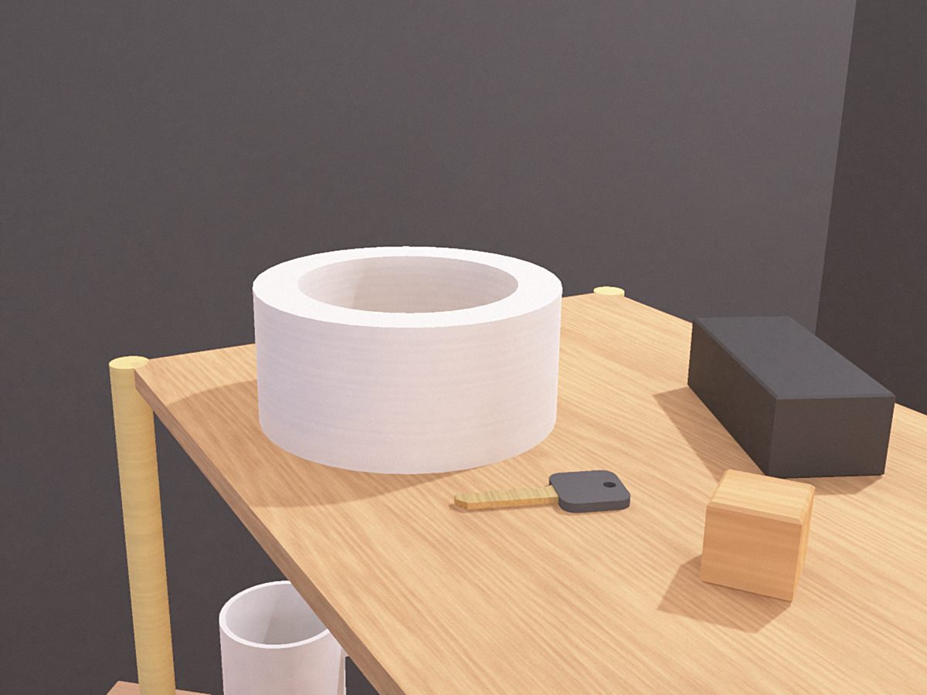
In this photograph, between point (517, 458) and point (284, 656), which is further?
point (284, 656)

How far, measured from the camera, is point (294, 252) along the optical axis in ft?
2.995

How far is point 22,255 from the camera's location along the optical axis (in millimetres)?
909

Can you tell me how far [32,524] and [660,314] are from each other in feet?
2.311

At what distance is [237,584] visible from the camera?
101.2 cm

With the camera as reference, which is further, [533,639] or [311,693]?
[311,693]

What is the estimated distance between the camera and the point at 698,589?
0.906 ft

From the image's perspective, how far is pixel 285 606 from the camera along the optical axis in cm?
61.9

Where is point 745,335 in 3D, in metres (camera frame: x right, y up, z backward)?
(0.101, 0.004, -0.388)

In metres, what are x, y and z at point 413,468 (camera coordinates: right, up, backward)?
(-0.016, -0.038, -0.338)

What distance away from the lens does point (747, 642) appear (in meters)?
0.254

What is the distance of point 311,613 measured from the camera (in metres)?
0.618

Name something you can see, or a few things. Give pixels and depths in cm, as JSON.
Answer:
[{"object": "box", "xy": [790, 398], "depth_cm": 33.0}]

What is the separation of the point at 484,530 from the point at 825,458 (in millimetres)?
113

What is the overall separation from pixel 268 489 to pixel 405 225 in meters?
0.599

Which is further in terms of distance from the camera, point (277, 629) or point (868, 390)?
point (277, 629)

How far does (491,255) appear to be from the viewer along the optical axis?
1.353 feet

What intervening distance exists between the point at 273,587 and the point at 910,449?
14.68 inches
